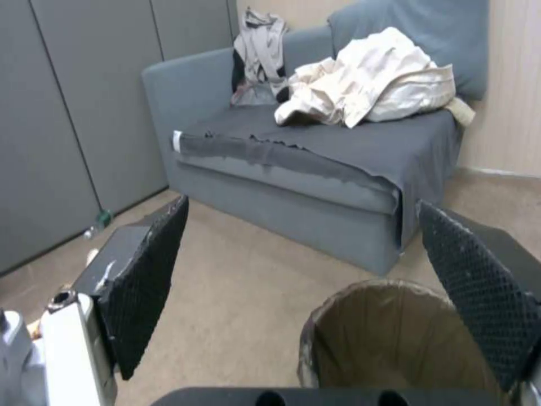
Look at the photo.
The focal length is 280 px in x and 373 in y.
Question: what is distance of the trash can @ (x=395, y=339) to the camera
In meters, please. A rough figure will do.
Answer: 0.45 m

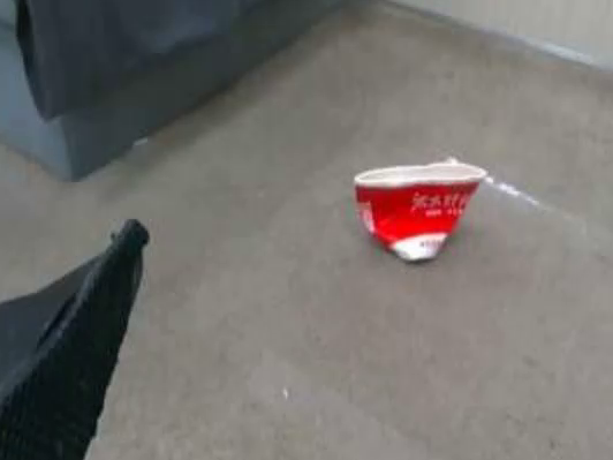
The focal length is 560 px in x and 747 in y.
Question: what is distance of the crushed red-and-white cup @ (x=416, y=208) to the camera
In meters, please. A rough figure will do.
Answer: 0.68 m

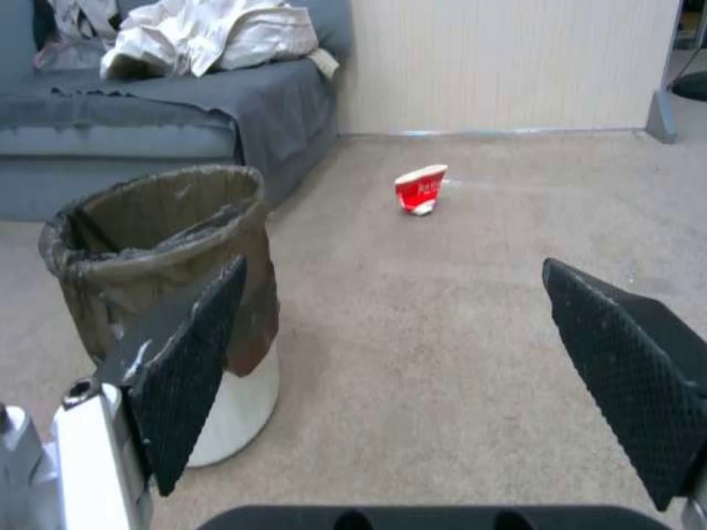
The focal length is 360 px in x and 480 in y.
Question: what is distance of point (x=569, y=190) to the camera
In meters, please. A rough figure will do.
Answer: 0.99 m

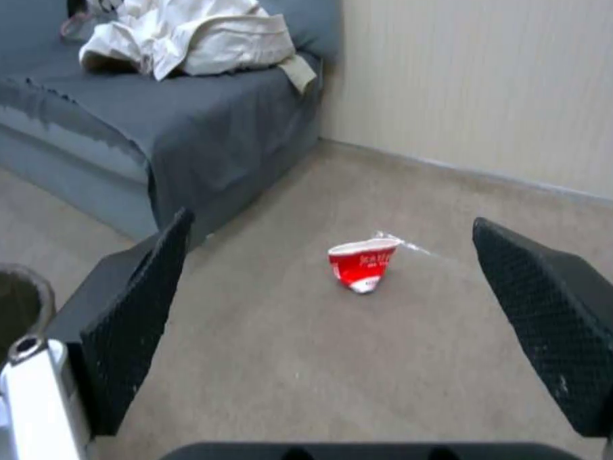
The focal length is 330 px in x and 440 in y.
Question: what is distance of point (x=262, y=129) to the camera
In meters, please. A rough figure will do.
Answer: 0.94 m

